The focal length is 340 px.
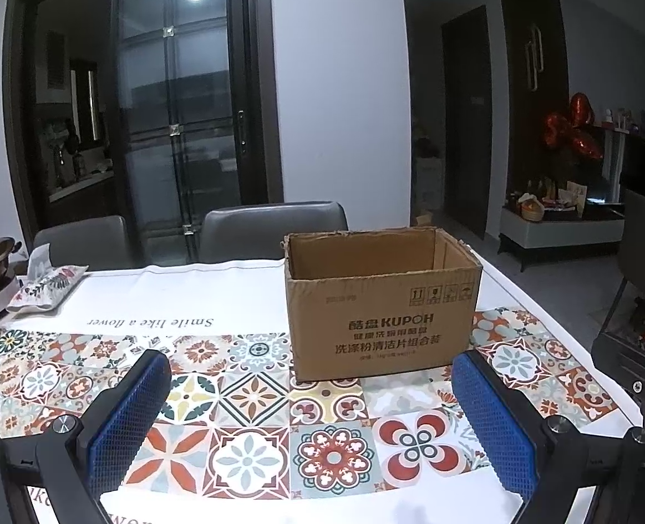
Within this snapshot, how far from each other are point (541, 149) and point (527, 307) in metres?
2.385

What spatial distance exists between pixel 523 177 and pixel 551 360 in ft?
8.051

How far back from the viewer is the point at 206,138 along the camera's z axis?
1480 mm

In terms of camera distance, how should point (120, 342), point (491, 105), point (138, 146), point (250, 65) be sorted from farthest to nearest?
point (491, 105), point (138, 146), point (250, 65), point (120, 342)

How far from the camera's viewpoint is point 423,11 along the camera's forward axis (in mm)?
2919

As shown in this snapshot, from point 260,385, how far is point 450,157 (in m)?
3.538

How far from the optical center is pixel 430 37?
3086 mm

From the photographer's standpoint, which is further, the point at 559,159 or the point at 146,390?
the point at 559,159

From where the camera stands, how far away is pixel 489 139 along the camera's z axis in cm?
255.5

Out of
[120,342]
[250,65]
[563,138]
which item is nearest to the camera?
[120,342]

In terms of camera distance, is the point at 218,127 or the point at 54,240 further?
the point at 218,127

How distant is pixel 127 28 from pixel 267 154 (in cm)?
102.6

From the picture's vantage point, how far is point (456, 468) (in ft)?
0.942

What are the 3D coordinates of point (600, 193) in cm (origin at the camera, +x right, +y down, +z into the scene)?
(261.6, -61.9, 236.4)

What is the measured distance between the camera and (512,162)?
2.303 meters

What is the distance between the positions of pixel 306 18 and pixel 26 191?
178.2cm

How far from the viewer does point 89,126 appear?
2897 millimetres

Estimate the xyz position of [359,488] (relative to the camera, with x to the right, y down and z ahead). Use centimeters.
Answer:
(3.8, 22.2, 28.1)

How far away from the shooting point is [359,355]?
1.347 feet

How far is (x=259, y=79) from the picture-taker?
51.16 inches

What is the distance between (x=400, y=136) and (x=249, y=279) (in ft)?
3.568

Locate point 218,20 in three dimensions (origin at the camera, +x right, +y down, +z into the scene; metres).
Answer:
(-0.476, -1.132, 1.249)

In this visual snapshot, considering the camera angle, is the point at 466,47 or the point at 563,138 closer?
the point at 563,138
